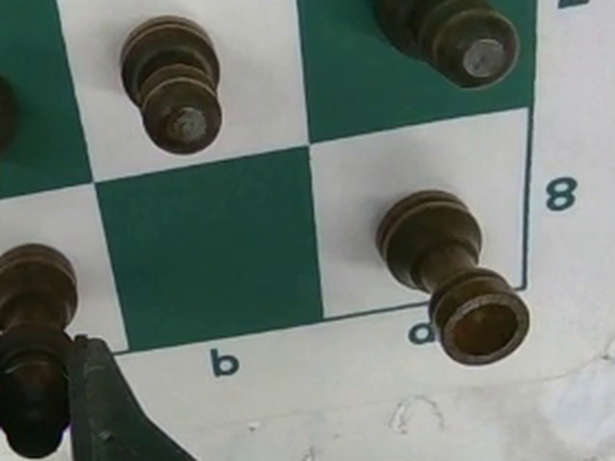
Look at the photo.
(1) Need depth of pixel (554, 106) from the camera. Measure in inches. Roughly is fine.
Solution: Estimated at 7 inches.
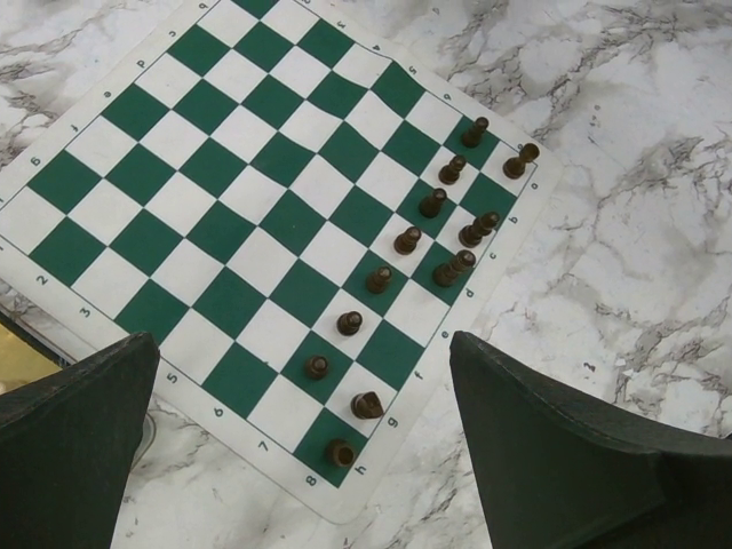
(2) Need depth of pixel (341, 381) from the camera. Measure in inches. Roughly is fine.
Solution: Estimated at 13 inches.
